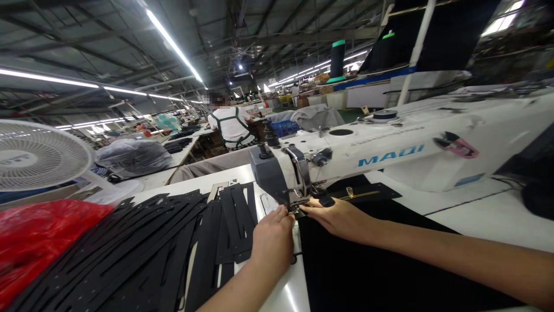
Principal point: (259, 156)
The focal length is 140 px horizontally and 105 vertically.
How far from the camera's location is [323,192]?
20.8cm

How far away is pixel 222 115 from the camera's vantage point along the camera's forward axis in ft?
4.45

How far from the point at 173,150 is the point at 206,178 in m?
0.94

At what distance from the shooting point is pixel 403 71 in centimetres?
43.7

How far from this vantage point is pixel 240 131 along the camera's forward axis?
1.38 meters

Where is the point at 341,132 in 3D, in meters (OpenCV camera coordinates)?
(0.117, -0.045, 0.193)

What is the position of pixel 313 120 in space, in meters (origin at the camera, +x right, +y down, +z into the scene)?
(0.532, -0.472, 1.342)

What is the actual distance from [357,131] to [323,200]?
13.4 centimetres

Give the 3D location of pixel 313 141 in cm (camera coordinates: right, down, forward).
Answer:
(7.4, -2.6, 18.6)

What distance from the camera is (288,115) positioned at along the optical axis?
5.691 ft

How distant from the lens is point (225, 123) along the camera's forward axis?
135.8cm

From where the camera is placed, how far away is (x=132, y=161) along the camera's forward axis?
790 mm

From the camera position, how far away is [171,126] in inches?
92.53

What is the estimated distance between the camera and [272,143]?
0.651ft
